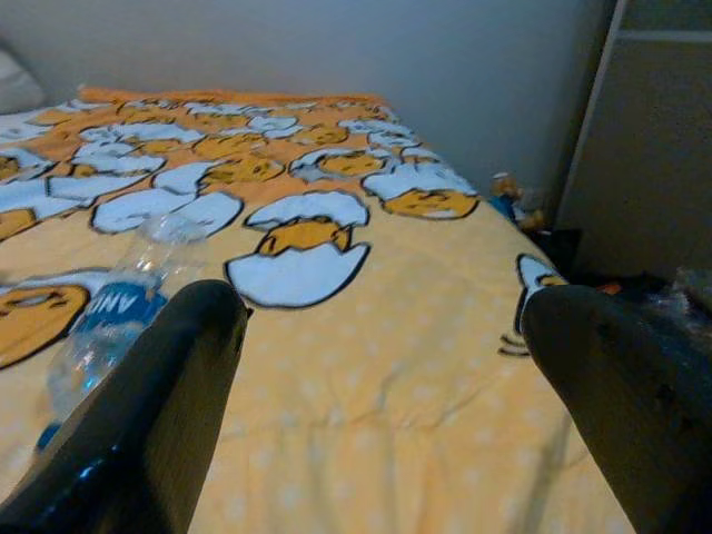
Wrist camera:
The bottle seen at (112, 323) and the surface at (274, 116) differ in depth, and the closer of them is the bottle seen at (112, 323).
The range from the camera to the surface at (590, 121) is 124.4 centimeters.
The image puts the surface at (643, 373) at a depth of 6.8 centimeters.
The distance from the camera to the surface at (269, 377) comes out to 29.2 centimeters.
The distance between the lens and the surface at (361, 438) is 25.6 centimeters.
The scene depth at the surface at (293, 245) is 44.8 centimeters.
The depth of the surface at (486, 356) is 31.3 centimeters.
